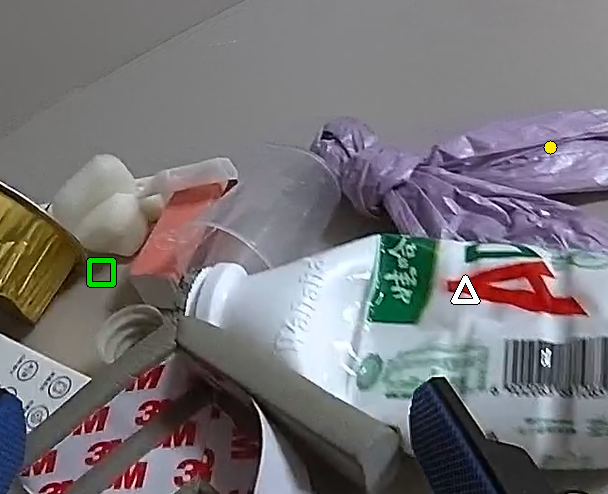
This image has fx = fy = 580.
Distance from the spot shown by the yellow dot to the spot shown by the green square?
That's roughly 193 millimeters.
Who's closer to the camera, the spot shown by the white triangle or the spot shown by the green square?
The spot shown by the white triangle is closer to the camera.
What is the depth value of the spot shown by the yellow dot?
Somewhere near 211 millimeters.
